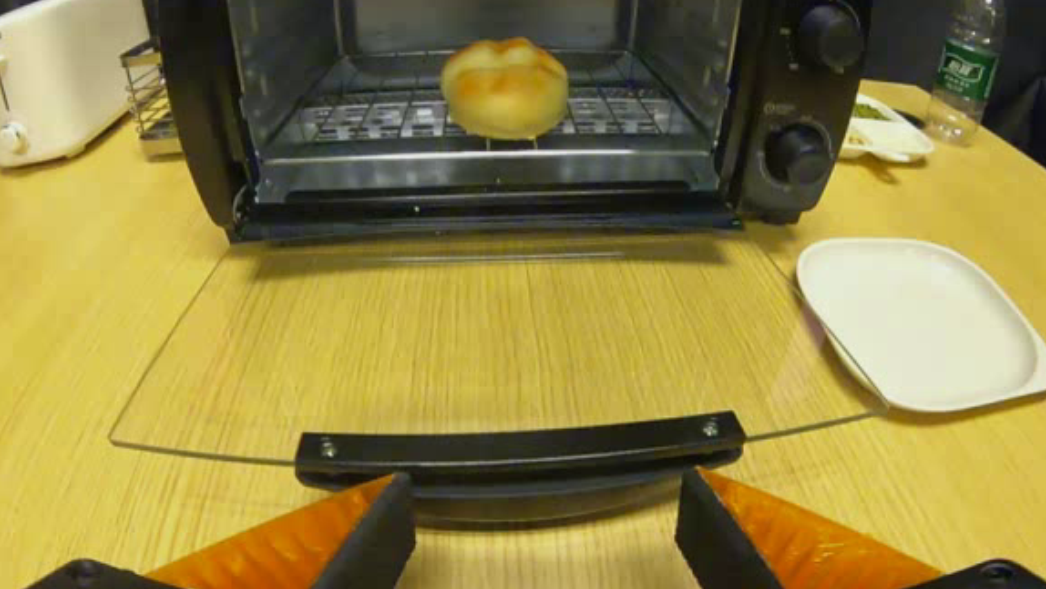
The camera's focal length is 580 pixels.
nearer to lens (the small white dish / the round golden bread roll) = round golden bread roll
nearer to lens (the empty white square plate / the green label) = empty white square plate
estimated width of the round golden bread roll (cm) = 6.4
